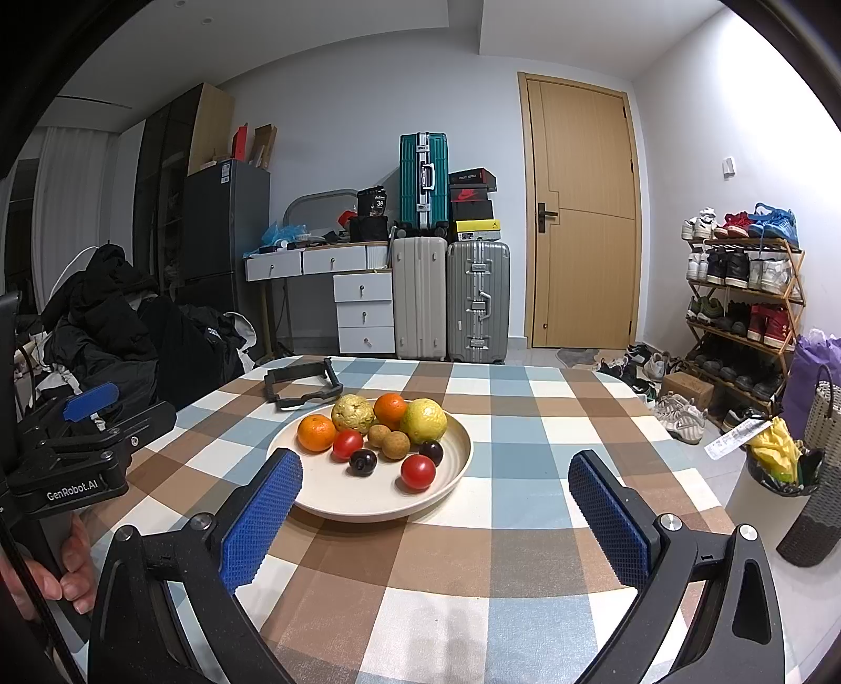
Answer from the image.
[request] Looking at the red tomato seen at column 419, row 469, how wide is it, in millimeters? Tell me briefly.
[reply] 29 mm or so.
[request] which is deeper the small brown round fruit seen at column 395, row 445 or the cream plate seen at column 331, row 492
Tell me briefly.
[reply] I'd go with the small brown round fruit.
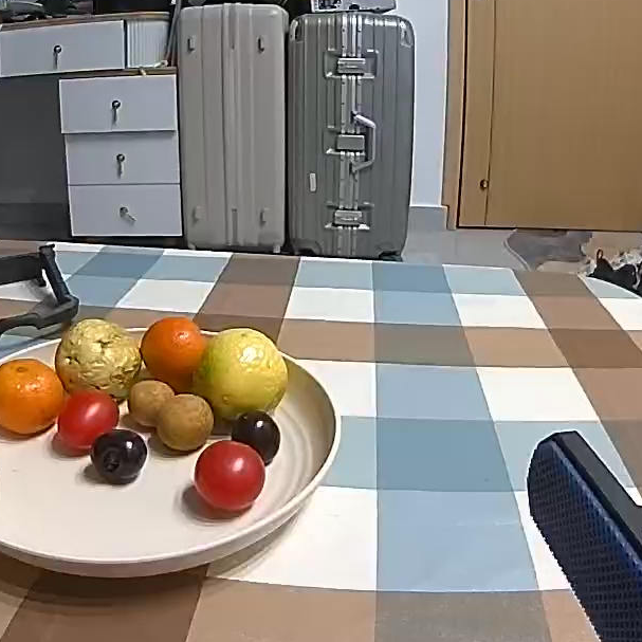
[request] which is deeper the small brown round fruit seen at column 186, row 417 or the red tomato seen at column 227, row 470
Tell me briefly.
[reply] I'd go with the small brown round fruit.
